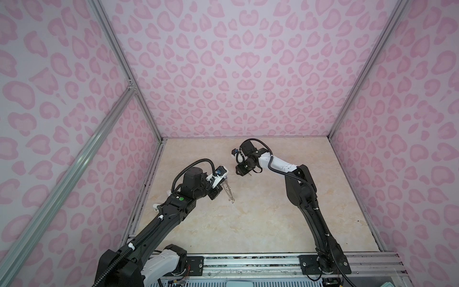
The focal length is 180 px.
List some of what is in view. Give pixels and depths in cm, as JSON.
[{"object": "aluminium front base rail", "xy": [231, 266], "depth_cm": 76.3}]
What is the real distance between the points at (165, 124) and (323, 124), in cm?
105.9
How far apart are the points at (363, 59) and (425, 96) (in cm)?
33.6
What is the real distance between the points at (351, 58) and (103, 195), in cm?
130.6
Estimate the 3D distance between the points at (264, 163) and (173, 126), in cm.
72.1
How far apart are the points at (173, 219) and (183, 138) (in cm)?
80.3
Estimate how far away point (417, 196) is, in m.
0.692
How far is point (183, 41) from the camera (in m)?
0.824
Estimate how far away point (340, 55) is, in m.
0.867
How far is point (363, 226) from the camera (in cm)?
85.6
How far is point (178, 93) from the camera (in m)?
1.017
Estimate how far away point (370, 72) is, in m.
0.888
